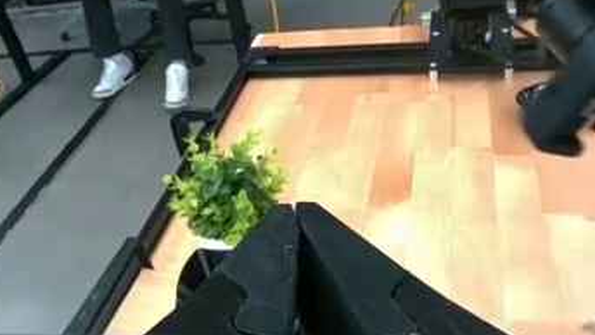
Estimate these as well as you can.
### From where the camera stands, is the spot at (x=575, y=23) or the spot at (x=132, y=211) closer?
spot at (x=575, y=23)

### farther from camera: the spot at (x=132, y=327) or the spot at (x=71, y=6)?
spot at (x=71, y=6)

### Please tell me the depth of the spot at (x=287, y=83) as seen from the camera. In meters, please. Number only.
0.93

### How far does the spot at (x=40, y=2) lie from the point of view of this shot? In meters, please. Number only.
3.75

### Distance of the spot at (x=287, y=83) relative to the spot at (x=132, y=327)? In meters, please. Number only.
0.50

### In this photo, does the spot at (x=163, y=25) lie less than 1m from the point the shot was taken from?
No

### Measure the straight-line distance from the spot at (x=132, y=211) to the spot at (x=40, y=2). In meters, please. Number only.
2.62

